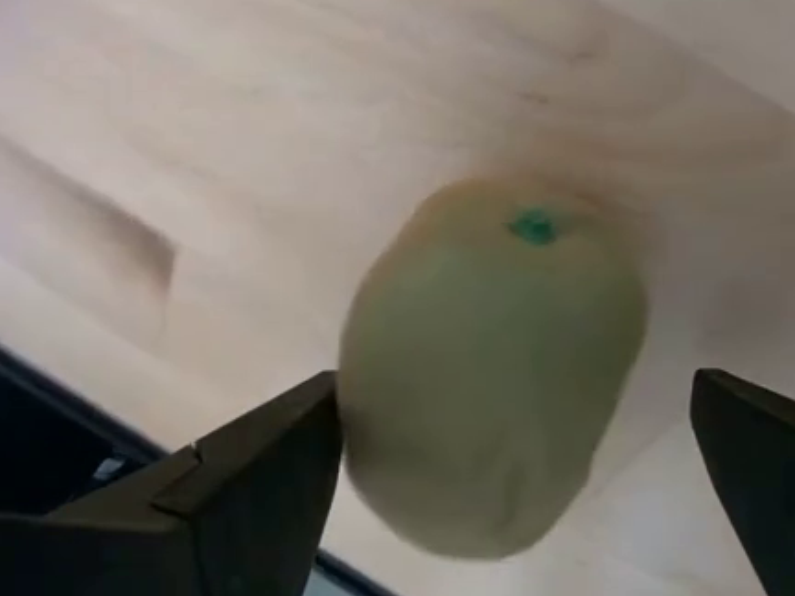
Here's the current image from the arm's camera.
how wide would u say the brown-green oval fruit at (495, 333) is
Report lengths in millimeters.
44 millimeters
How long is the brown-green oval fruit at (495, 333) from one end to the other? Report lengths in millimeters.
67 millimeters
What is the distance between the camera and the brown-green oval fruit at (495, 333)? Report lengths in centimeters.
8.2 centimeters
